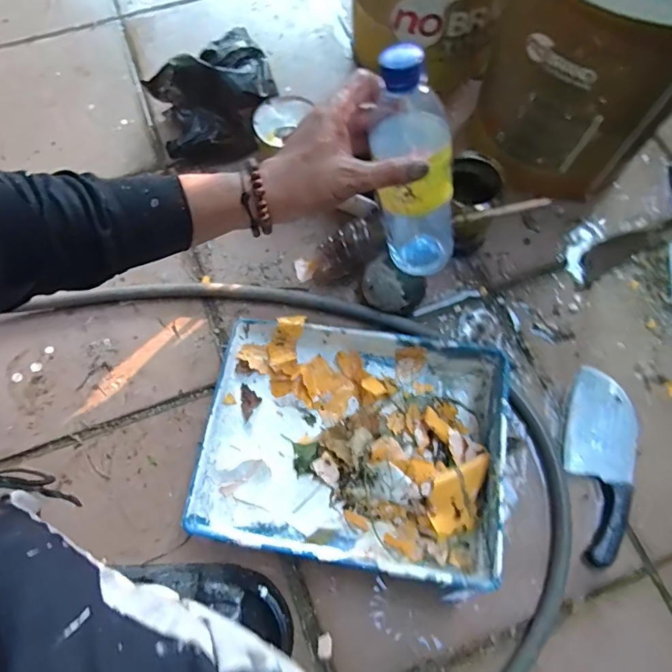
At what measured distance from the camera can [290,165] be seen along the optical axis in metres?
0.380

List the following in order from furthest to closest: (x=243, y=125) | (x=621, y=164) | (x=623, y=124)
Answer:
(x=243, y=125) → (x=621, y=164) → (x=623, y=124)

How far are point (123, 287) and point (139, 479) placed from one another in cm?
28.0

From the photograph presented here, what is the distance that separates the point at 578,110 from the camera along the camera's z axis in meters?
0.626

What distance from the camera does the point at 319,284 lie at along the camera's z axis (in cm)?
73.7

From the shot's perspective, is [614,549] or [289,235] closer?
[614,549]

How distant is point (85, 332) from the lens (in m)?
0.705

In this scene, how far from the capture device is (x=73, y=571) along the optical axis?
291mm

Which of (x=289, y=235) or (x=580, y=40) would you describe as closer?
(x=580, y=40)

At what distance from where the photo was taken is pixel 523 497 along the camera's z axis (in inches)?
23.94

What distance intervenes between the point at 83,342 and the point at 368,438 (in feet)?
1.420

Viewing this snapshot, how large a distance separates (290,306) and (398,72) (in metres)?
0.407

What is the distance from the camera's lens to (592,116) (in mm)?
629

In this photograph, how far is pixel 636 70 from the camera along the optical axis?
0.561 meters

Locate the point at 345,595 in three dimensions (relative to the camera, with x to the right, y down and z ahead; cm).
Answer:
(1.2, 31.0, 57.8)

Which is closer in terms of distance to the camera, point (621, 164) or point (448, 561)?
point (448, 561)

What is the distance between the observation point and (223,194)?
373 mm

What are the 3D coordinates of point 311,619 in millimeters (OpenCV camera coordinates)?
(-29, 333, 567)

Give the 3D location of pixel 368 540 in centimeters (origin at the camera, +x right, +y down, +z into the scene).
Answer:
(3.8, 24.2, 57.3)

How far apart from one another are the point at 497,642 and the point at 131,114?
97.3cm

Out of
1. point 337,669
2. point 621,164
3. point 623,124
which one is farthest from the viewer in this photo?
point 621,164

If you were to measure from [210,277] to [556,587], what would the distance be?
0.610 m

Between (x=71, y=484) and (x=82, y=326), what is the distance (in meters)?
0.225
